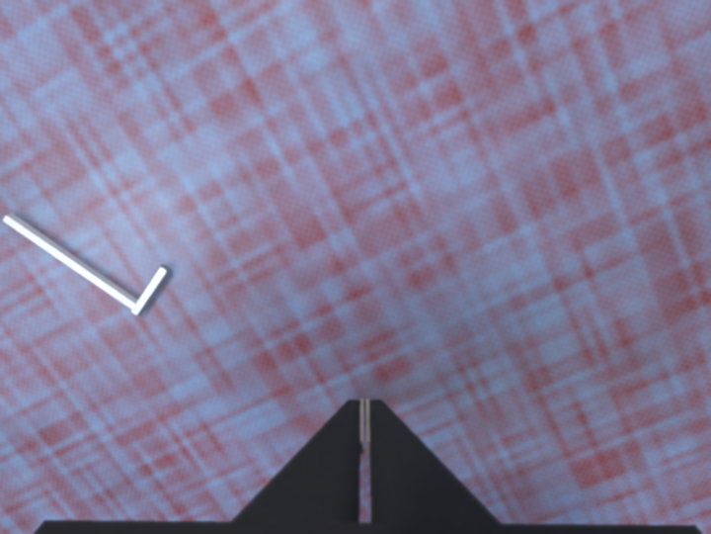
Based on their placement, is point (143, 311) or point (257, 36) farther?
point (143, 311)

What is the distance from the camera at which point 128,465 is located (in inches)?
6.11

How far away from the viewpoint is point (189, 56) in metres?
0.120

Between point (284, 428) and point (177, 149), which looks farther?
point (284, 428)

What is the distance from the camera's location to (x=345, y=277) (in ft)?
0.440

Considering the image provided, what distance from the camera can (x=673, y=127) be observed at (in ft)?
0.392

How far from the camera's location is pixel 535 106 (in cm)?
11.9

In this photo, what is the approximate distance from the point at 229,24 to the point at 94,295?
0.090 m

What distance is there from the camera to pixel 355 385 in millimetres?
143

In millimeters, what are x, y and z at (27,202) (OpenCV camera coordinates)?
(-97, -19, 132)

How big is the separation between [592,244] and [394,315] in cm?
6.0

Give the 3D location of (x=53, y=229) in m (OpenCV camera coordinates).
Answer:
(-0.090, -0.011, 0.134)

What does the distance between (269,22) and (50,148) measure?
0.236 ft

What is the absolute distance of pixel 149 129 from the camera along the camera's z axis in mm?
125

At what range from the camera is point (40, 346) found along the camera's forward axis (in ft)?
0.474

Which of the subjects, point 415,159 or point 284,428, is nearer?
point 415,159

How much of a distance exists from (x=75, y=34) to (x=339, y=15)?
0.071m
